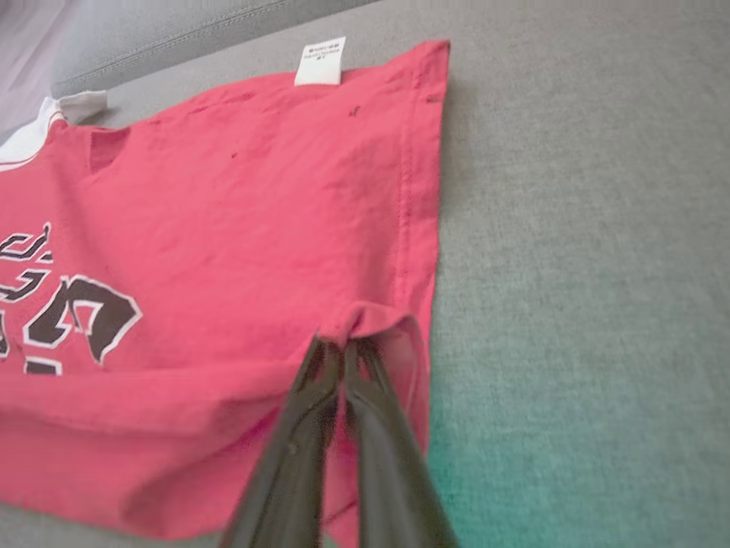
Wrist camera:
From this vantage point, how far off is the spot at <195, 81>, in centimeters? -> About 28.7 centimeters.
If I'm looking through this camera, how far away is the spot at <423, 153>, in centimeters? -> About 16.6 centimeters.
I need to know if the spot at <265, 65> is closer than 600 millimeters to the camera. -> Yes.
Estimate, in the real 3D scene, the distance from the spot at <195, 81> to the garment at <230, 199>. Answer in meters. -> About 0.157 meters.
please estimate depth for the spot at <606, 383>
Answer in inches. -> About 5.0 inches.
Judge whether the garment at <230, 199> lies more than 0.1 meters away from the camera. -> Yes.
